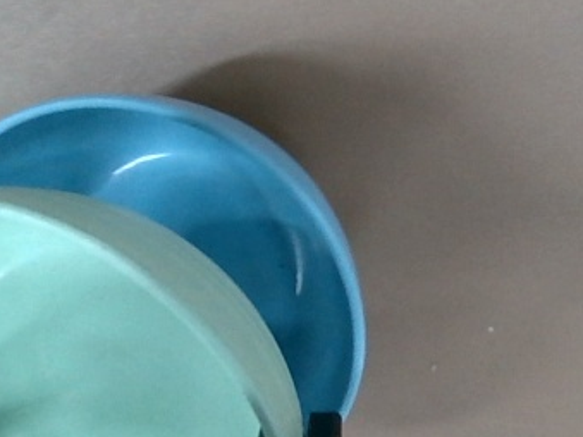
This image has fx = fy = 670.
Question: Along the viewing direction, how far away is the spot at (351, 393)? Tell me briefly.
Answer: That's 207 mm.

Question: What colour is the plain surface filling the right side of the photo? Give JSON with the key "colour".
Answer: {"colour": "greyish brown"}

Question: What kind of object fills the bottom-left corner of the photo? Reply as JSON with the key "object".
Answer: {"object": "bowl"}

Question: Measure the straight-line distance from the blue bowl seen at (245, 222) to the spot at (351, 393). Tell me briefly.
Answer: About 65 mm, straight-line.

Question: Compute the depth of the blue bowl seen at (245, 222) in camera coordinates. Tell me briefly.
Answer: Its depth is about 223 mm.

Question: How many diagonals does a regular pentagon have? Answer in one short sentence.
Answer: A regular pentagon has five diagonals.

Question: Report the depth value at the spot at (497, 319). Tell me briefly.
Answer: I'd say 227 mm.

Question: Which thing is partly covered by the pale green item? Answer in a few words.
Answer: The blue bowl

